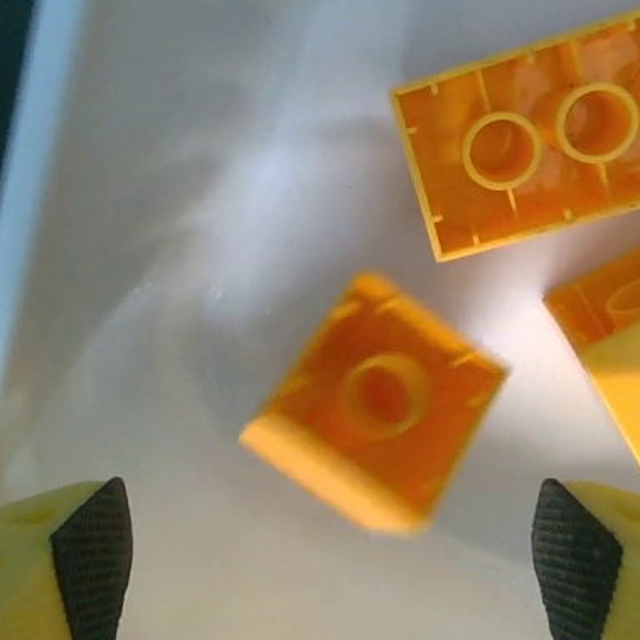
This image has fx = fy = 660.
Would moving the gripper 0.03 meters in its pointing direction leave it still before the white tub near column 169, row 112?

yes

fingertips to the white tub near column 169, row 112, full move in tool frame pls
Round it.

0.03 meters left, then 0.04 meters up, then 0.07 meters forward

